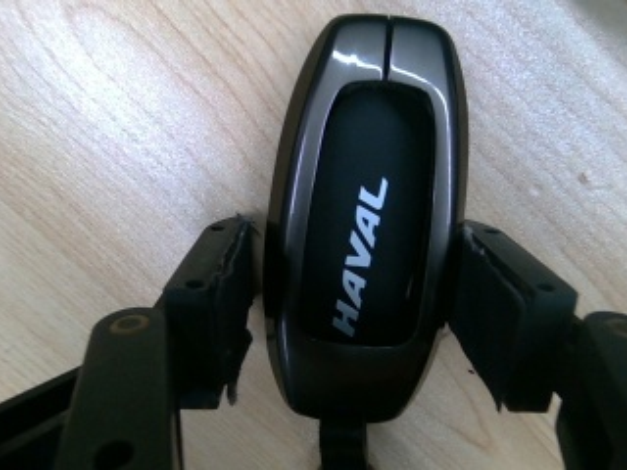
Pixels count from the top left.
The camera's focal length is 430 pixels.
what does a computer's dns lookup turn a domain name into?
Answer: an ip address
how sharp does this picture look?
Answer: a bit soft and grainy
distance from camera to the glossy dark key fob at (369,147)? I need it in centimetres.
Answer: The camera is separated from the glossy dark key fob at (369,147) by 7.6 centimeters.
i need the depth for the spot at pixel (455,22)
I need it in centimetres.
Answer: From the viewpoint of this photo, the spot at pixel (455,22) is 9.3 centimeters away.
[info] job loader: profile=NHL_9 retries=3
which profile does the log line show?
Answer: the log line shows the profile as NHL_9.
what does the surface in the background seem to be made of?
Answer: light wood or wood-look laminate
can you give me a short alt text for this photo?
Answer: a dark haval key fob sits between two black gripper fingers above a pale wood-grain surface.
How far back from the lens is the spot at pixel (334,226)? I need it in centimetres.
Answer: The estimated depth of the spot at pixel (334,226) from the camera is 7.9 centimeters.
